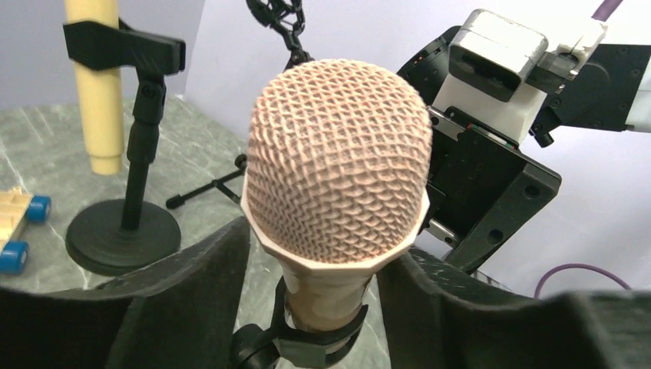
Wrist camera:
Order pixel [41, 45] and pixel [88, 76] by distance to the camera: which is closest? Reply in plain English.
Pixel [88, 76] is closest.
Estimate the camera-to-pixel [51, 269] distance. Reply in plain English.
I'd estimate 30.4 centimetres.
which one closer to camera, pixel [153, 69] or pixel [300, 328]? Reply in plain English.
Pixel [300, 328] is closer.
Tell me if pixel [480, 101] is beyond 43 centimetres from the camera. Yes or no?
No.
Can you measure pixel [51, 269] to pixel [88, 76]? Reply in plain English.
Estimated: 18.2 centimetres.
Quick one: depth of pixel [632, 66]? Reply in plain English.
21.6 centimetres, roughly.
